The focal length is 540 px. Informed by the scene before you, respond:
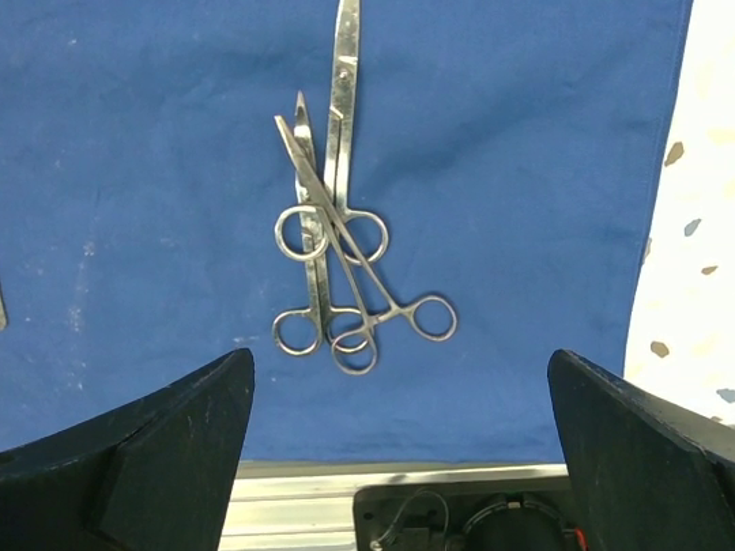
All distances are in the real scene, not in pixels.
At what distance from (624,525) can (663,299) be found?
0.741 feet

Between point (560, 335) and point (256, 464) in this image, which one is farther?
point (256, 464)

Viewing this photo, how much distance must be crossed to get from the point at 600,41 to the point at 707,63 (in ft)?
0.18

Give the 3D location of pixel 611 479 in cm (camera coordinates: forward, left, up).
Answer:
(9.9, -4.8, -4.0)

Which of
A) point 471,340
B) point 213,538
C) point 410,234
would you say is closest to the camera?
point 213,538

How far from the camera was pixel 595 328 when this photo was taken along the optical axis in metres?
0.28

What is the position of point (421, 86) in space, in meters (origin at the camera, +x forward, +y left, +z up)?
(0.242, -0.024, 0.085)

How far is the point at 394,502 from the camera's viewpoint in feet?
1.08

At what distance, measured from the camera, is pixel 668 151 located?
0.26 metres

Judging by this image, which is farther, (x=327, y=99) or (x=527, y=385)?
(x=527, y=385)

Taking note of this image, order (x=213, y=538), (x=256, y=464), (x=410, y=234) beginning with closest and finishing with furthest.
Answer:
(x=213, y=538) < (x=410, y=234) < (x=256, y=464)

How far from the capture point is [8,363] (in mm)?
306

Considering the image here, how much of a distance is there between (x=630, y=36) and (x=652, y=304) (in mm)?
140

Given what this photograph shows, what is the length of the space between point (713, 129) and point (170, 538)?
282 millimetres

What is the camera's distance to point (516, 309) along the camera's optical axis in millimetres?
284

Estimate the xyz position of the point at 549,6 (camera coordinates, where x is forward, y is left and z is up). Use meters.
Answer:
(0.228, -0.078, 0.116)

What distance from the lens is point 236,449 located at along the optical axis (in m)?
0.13

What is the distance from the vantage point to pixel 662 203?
0.868 feet

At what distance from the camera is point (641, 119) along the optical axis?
9.65 inches

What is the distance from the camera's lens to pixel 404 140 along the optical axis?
0.827 ft

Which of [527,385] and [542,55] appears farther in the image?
[527,385]

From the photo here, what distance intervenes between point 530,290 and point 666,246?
0.248 ft

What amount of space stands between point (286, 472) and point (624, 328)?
219mm
